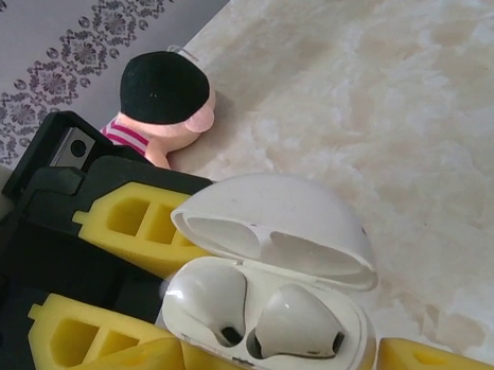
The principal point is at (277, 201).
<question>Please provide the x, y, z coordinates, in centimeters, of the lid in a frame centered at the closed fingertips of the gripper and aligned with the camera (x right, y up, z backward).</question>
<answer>(-0.1, 3.1, 1.2)</answer>
